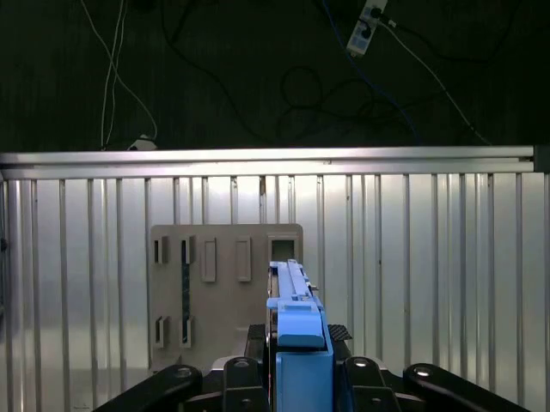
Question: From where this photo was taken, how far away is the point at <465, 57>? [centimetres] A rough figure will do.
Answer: 132 cm

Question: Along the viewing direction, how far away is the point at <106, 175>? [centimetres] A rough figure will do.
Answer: 47 cm

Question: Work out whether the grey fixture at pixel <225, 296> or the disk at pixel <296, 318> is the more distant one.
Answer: the grey fixture

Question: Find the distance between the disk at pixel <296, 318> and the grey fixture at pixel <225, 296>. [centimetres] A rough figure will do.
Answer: 35 cm

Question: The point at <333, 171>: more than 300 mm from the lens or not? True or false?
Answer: true

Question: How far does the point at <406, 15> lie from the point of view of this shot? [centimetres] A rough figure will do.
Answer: 131 cm

